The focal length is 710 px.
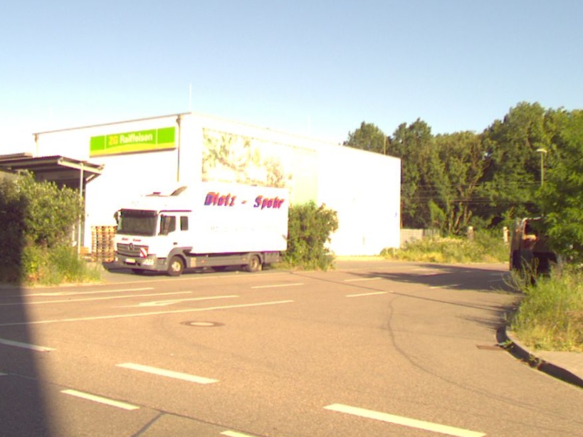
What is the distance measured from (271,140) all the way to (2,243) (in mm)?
24836

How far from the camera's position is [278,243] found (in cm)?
3166

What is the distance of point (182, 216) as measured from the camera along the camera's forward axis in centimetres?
2681

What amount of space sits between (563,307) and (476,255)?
41.8 metres

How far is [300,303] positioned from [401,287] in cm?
1027

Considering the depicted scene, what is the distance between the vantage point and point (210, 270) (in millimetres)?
27948

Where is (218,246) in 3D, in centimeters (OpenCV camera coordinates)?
(-292, 110, 2822)

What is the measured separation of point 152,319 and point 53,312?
299 cm

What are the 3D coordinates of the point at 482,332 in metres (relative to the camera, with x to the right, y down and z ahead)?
(3.59, 2.10, 14.17)

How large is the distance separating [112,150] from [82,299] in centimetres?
2354

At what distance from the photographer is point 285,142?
46.3 meters

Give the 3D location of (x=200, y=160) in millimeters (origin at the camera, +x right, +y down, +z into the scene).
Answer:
(-5143, -3141, 39281)

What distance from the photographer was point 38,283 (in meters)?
21.0

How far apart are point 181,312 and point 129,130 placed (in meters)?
27.1

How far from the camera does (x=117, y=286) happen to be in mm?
24474

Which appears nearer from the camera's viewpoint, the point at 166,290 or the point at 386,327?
the point at 386,327

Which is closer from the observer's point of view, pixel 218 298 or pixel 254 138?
pixel 218 298

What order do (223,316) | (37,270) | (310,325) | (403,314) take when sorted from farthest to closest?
(37,270), (403,314), (223,316), (310,325)

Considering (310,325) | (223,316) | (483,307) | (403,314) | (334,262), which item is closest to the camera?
(310,325)

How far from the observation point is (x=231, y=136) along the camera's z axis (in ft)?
137

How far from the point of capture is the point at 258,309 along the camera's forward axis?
58.2 ft

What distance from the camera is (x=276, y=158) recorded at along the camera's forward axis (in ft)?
149

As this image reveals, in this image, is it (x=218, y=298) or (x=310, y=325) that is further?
(x=218, y=298)
